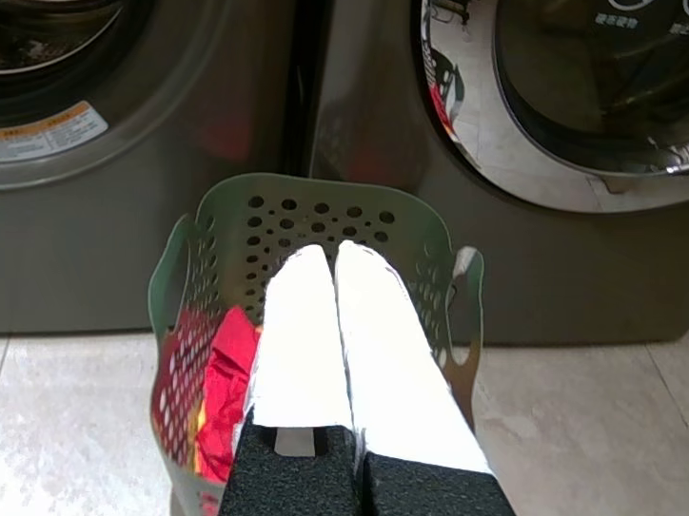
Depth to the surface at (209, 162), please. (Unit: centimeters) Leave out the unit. 72.5
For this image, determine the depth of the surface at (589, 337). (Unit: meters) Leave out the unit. 1.022
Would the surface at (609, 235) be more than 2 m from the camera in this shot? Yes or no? no
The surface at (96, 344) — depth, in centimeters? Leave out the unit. 89.0
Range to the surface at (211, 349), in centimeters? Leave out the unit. 78.8
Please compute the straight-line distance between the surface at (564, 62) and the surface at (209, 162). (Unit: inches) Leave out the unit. 15.7
